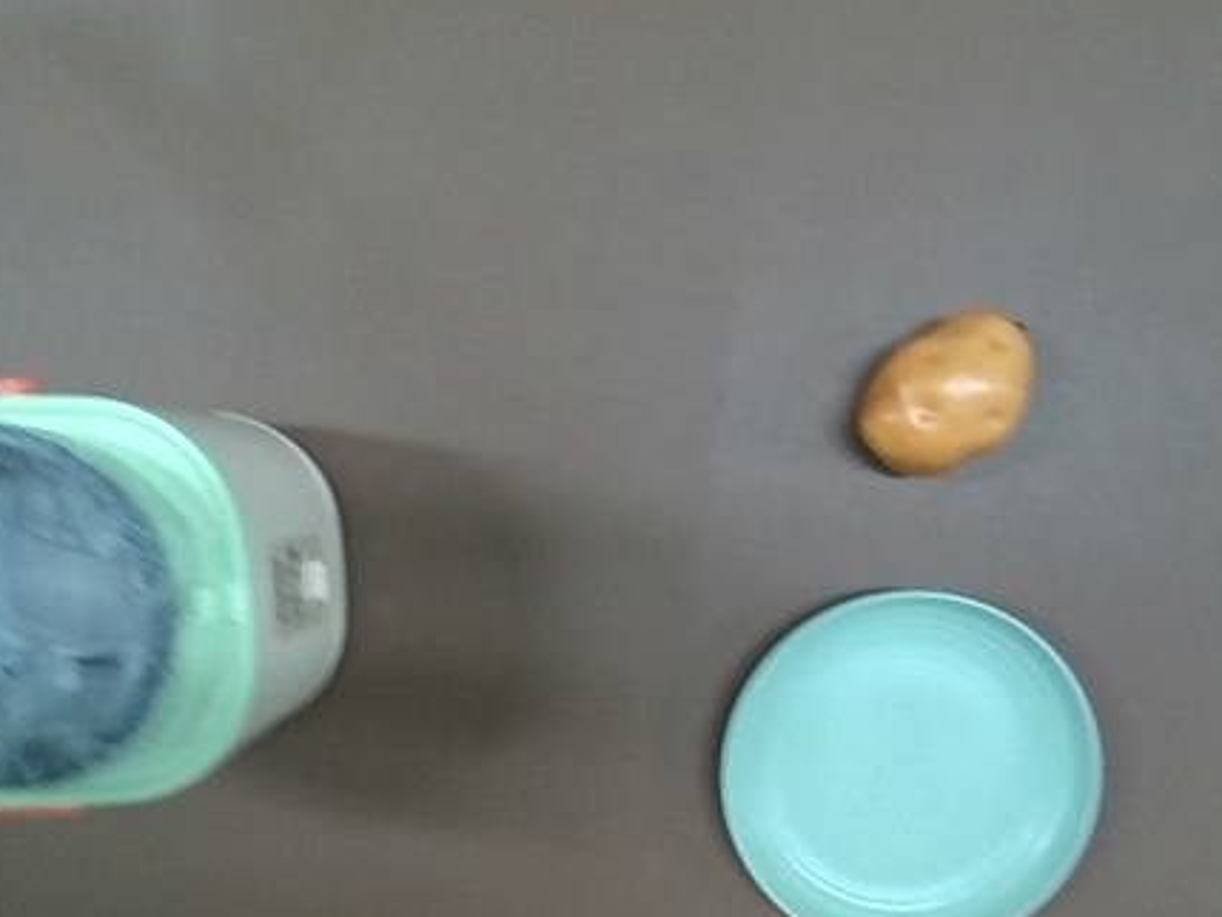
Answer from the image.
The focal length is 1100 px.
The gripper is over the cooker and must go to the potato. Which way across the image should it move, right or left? right
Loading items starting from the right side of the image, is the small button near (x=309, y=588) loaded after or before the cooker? before
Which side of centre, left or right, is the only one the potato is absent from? left
